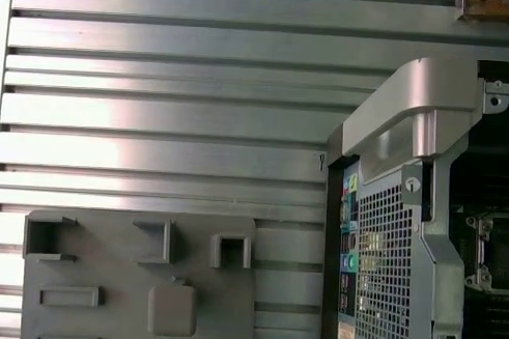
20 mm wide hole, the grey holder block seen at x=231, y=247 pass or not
No.
